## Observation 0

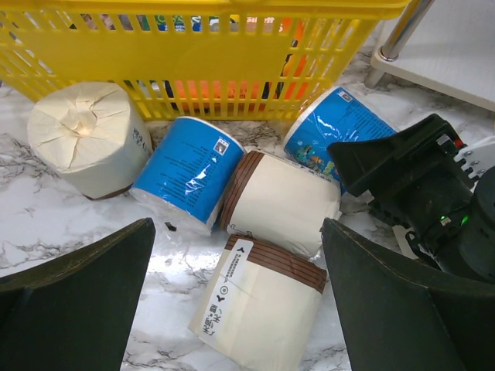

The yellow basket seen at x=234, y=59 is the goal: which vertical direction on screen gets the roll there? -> up
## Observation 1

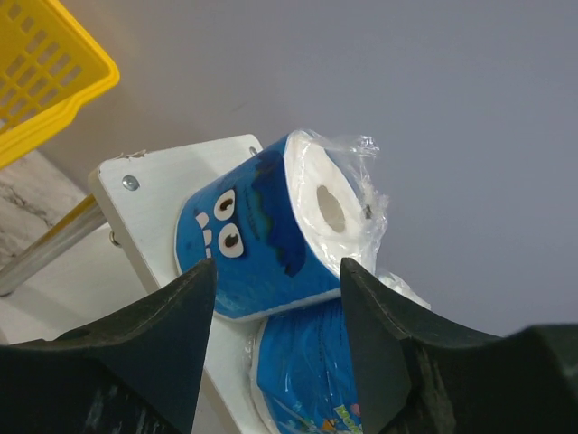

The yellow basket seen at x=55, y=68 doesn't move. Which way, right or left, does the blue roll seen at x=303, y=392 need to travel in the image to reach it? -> left
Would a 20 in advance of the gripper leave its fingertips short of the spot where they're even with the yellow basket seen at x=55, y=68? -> no
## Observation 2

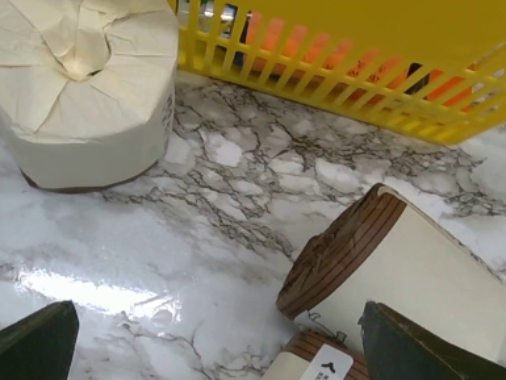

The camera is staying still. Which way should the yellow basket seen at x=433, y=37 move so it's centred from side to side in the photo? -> left
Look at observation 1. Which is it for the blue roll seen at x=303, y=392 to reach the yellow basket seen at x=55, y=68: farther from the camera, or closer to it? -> farther
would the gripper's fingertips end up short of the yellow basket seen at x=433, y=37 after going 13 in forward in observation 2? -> no
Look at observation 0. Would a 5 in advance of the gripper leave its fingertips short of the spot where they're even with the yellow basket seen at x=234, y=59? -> yes
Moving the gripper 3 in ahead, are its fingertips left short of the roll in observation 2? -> yes
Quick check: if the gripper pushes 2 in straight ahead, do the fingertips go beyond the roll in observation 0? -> no
